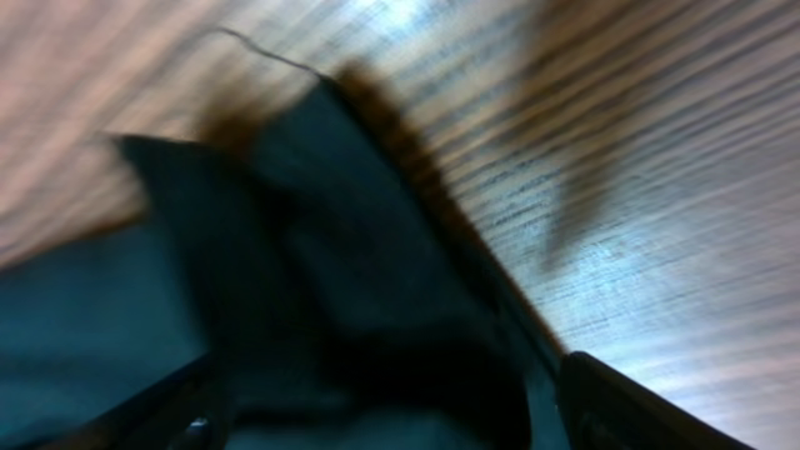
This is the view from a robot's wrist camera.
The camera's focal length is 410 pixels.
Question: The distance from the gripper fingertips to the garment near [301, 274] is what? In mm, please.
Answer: My estimate: 38 mm.

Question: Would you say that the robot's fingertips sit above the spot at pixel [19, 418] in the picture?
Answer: Yes.

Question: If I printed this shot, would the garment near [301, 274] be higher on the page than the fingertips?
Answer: Yes.

